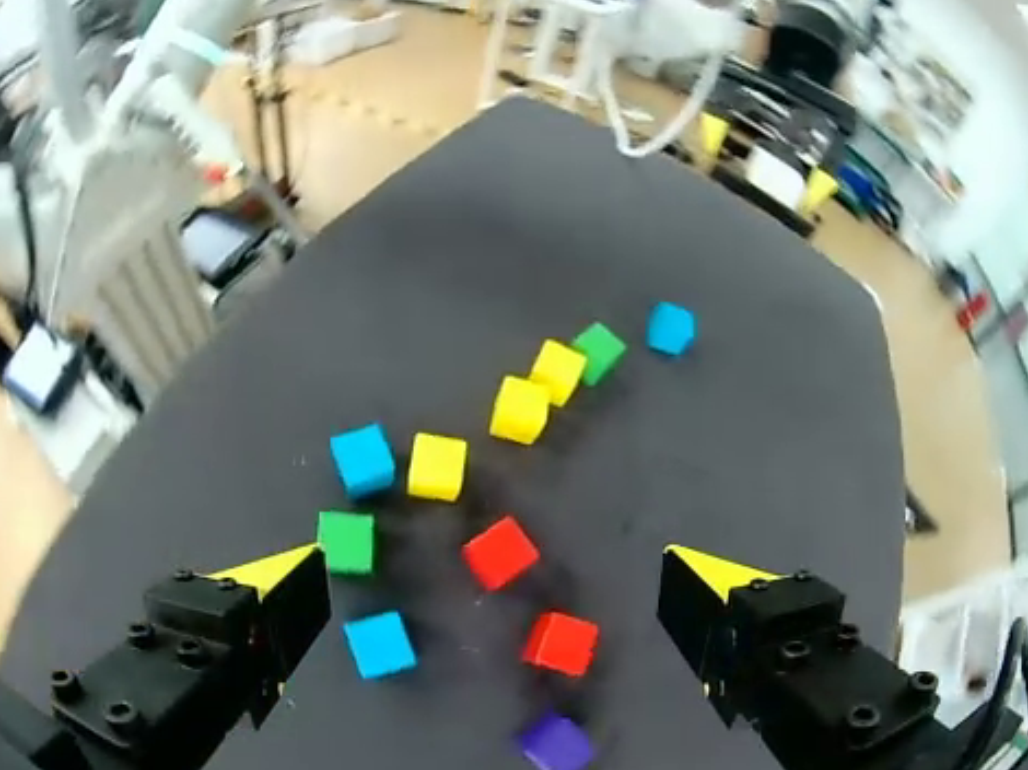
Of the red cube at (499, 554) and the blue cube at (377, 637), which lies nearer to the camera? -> the blue cube
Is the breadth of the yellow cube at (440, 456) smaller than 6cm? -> yes
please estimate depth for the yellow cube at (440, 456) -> 26.4cm
